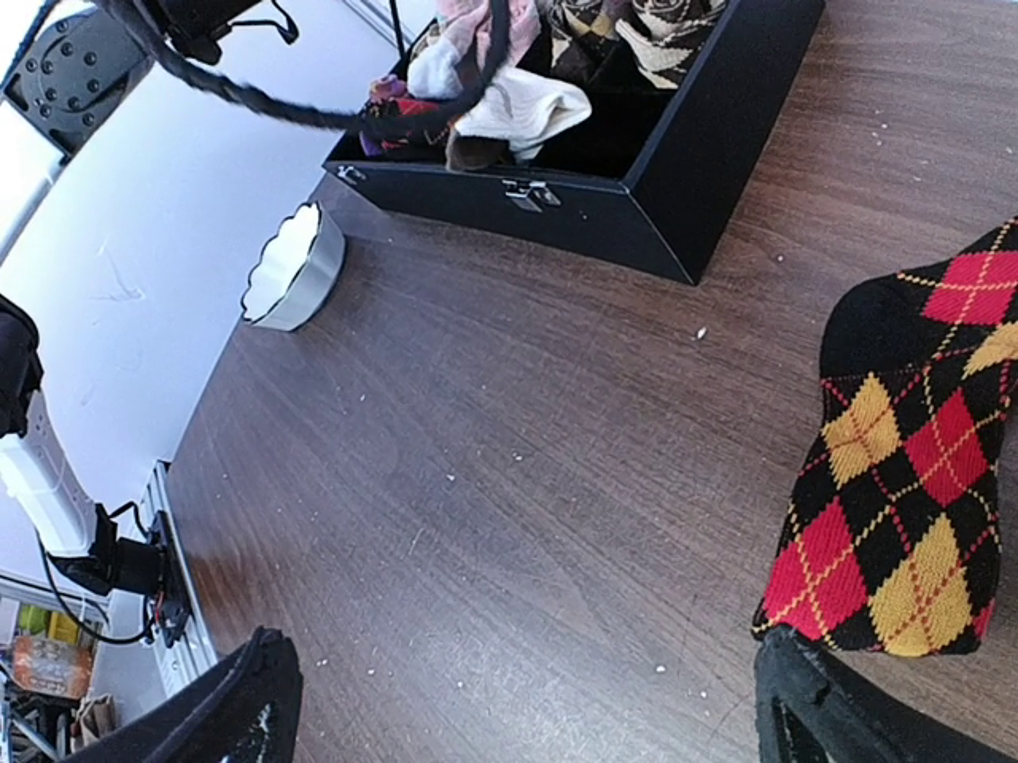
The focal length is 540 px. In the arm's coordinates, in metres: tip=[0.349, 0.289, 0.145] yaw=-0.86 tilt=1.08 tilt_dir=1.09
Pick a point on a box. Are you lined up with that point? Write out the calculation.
Box: pixel (638, 186)
Going straight down, the gripper lands at: (720, 654)
Error right in the picture ≈ 0.023 m (measured in the arm's xy plane; from this camera angle, the point appears left of the landing spot)
Error up in the picture ≈ 0.170 m
Picture right, in the arm's axes = (cos(yaw), sin(yaw)) = (cos(-0.86), sin(-0.86)) = (0.652, -0.758)
Picture up, in the arm's axes = (-sin(yaw), cos(yaw)) = (0.758, 0.652)
Move = error right · picture right + error up · picture up = 0.023 · (0.652, -0.758) + 0.170 · (0.758, 0.652) = (0.144, 0.093) m
New position = tip + move = (0.349, 0.289) + (0.144, 0.093) = (0.493, 0.382) m
Length of the move = √(0.144² + 0.093²) = 0.171 m
Lined up (within 0.02 m)? 0.171 ≥ 0.02, so no
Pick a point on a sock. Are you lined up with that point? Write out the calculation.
Sock: pixel (888, 549)
Going straight down, the gripper lands at: (720, 654)
Error right in the picture ≈ 0.071 m
Error up in the picture ≈ 0.022 m
Picture right, in the arm's axes = (cos(yaw), sin(yaw)) = (cos(-0.86), sin(-0.86)) = (0.652, -0.758)
Picture up, in the arm's axes = (-sin(yaw), cos(yaw)) = (0.758, 0.652)
Move = error right · picture right + error up · picture up = 0.071 · (0.652, -0.758) + 0.022 · (0.758, 0.652) = (0.063, -0.039) m
New position = tip + move = (0.349, 0.289) + (0.063, -0.039) = (0.412, 0.250) m
Length of the move = √(0.063² + (-0.039)²) = 0.074 m
Lined up (within 0.02 m)? 0.074 ≥ 0.02, so no
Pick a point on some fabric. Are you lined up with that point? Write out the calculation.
Fabric: pixel (525, 107)
Going straight down, the gripper lands at: (720, 654)
Error right in the picture ≈ -0.020 m
Error up in the picture ≈ 0.260 m
Picture right, in the arm's axes = (cos(yaw), sin(yaw)) = (cos(-0.86), sin(-0.86)) = (0.652, -0.758)
Picture up, in the arm's axes = (-sin(yaw), cos(yaw)) = (0.758, 0.652)
Move = error right · picture right + error up · picture up = -0.020 · (0.652, -0.758) + 0.260 · (0.758, 0.652) = (0.184, 0.185) m
New position = tip + move = (0.349, 0.289) + (0.184, 0.185) = (0.533, 0.474) m
Length of the move = √(0.184² + 0.185²) = 0.261 m
Lined up (within 0.02 m)? 0.261 ≥ 0.02, so no
